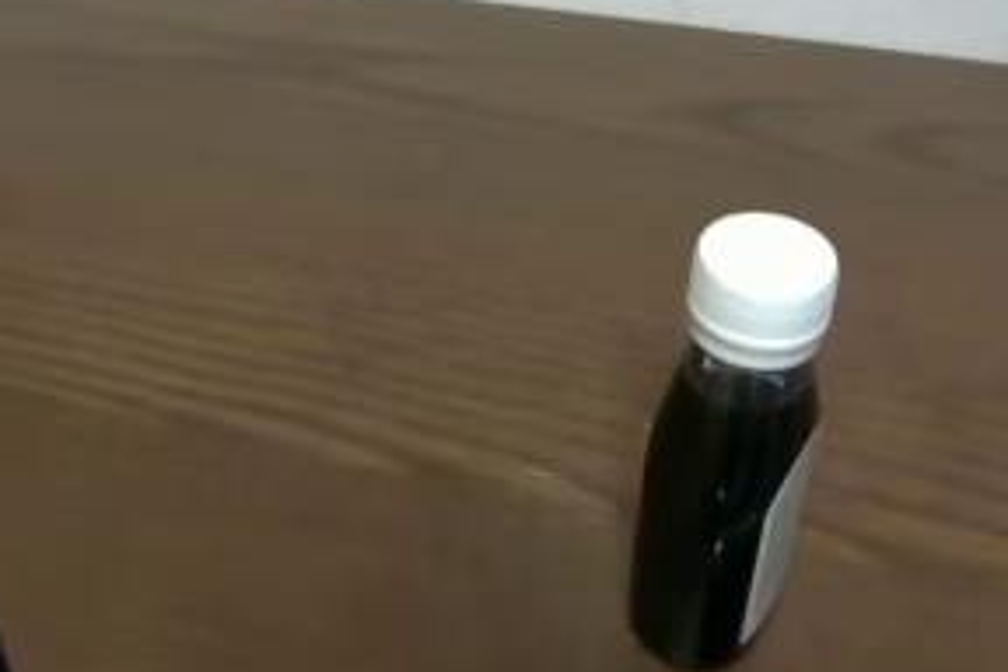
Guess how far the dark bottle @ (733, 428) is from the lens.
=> 9.6 inches.
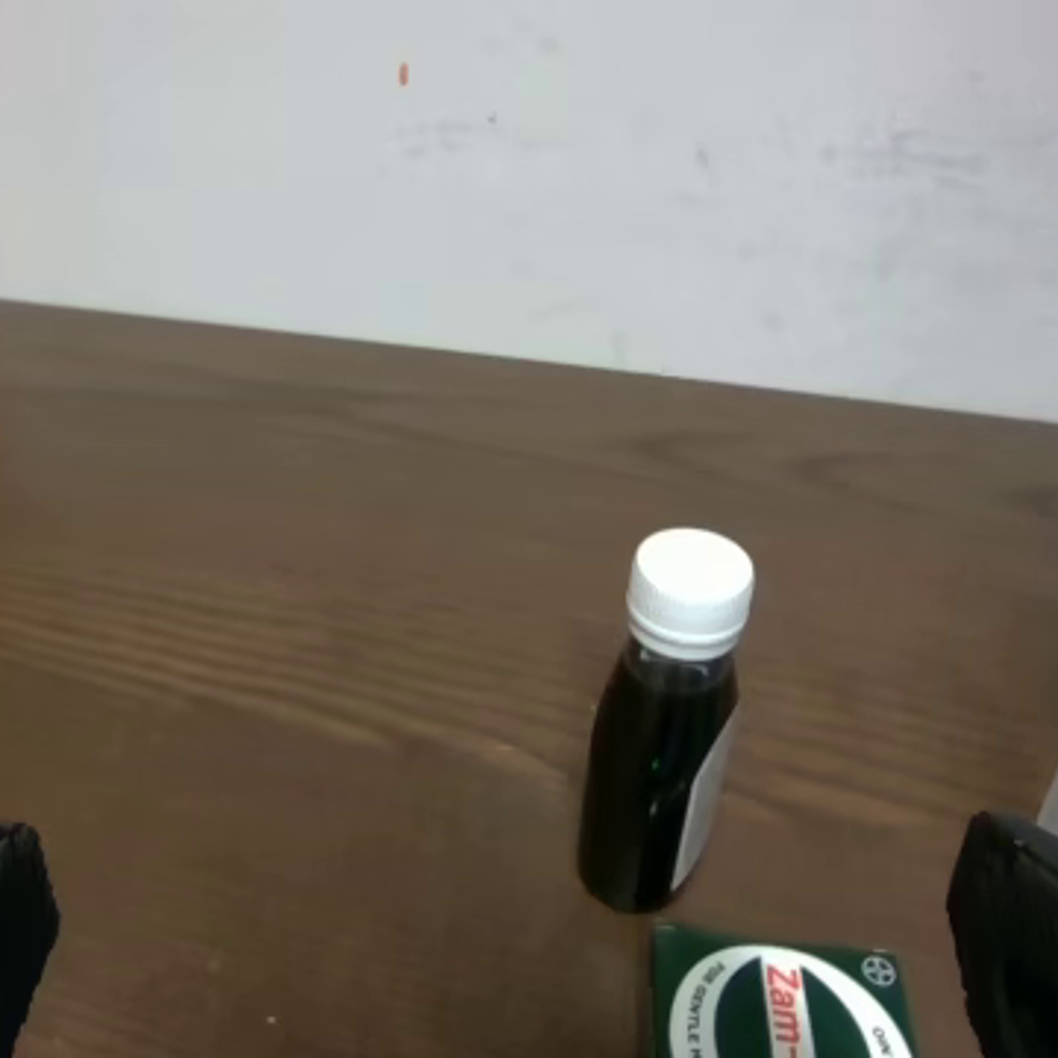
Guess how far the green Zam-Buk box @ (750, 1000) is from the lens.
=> 9.0 inches.
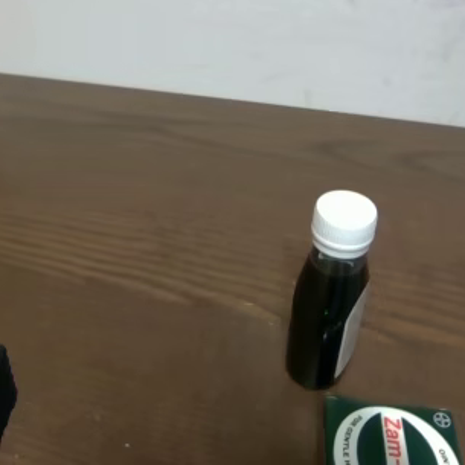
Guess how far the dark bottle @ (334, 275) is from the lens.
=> 9.5 inches.
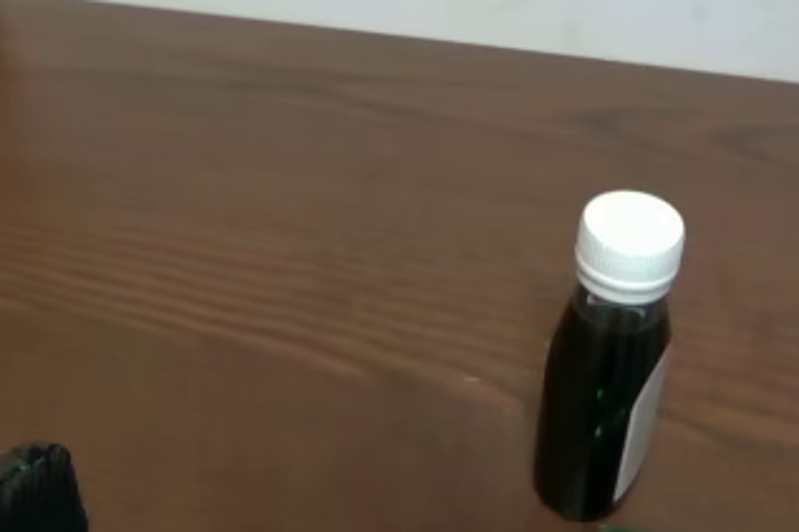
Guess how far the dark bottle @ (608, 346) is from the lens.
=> 9.6 inches.
